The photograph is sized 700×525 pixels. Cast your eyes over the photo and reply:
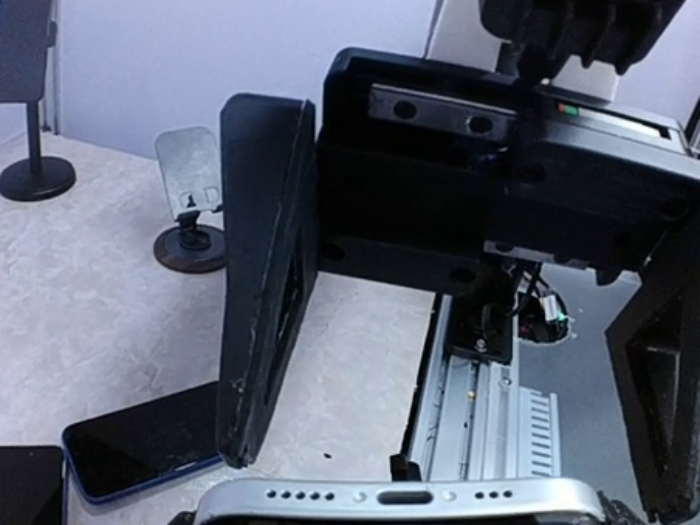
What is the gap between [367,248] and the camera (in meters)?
0.152

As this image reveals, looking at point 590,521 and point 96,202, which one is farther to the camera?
point 96,202

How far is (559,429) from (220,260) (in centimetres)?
38.4

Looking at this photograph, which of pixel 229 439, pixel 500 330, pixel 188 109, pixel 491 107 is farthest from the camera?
pixel 188 109

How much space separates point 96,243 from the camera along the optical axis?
0.575 meters

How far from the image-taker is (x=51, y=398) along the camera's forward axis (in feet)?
1.280

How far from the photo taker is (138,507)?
331 millimetres

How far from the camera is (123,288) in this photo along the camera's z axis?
52.1cm

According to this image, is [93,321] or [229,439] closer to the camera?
[229,439]

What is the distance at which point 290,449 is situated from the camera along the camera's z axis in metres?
0.399

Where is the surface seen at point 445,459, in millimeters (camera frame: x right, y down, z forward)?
(74, 156, 410)

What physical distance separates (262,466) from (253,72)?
0.574m

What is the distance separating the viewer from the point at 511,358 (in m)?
0.520

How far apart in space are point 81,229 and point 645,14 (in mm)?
631

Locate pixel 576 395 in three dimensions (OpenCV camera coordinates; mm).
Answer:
(222, 132, 496)

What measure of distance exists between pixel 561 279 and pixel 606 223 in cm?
59.0

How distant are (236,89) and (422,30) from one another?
0.288 meters

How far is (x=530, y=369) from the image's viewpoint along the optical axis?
52.0 centimetres

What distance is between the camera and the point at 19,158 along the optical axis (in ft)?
2.354

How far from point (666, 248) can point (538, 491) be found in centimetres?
8.4

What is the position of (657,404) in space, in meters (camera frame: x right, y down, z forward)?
(0.074, 0.035, 0.115)

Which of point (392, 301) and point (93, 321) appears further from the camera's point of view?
point (392, 301)

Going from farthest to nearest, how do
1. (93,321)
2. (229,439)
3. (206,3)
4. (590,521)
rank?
(206,3), (93,321), (229,439), (590,521)
